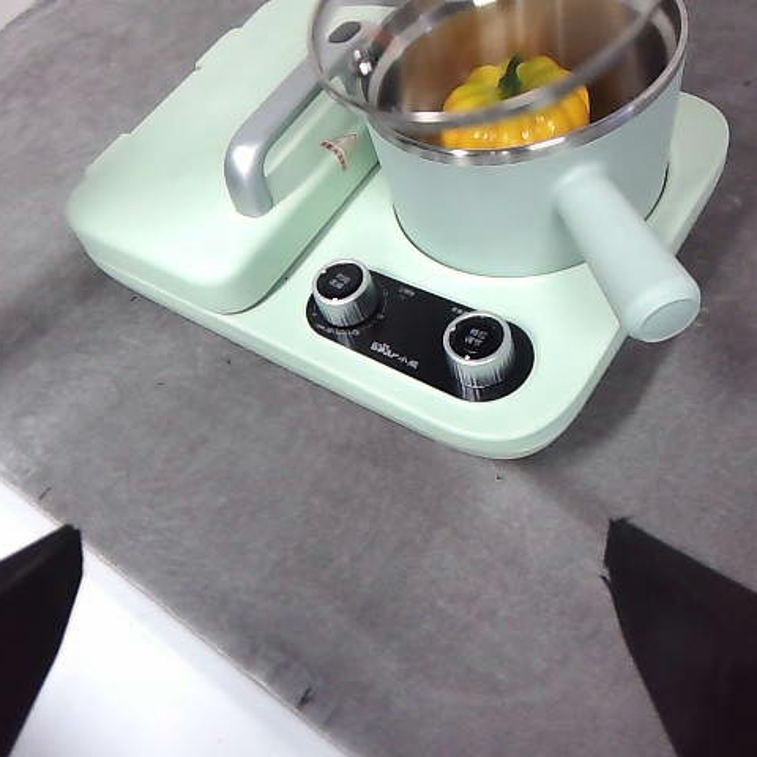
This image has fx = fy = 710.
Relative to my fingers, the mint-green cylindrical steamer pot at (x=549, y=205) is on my right.
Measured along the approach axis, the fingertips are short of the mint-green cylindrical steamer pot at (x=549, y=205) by 238 millimeters.
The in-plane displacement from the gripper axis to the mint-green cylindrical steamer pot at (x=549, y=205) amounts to 97 millimeters to the right and 26 millimeters up.
